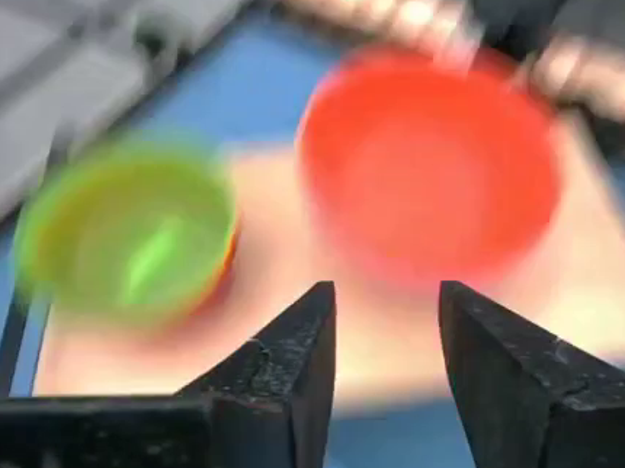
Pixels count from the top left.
The fingertips would draw even with the green bowl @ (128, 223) after a forward move of 0.19 m.
Relative to the end effector, the green bowl falls on the left.
